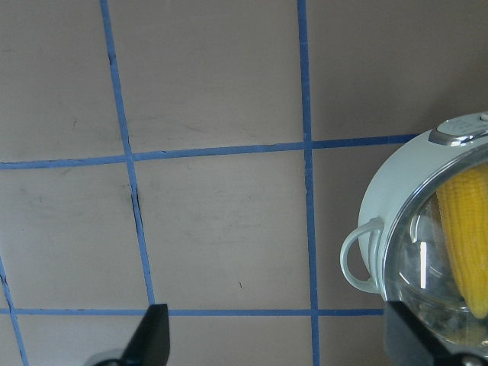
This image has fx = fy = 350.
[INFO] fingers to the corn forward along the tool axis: 19 cm
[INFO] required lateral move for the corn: right
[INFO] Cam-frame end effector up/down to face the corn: up
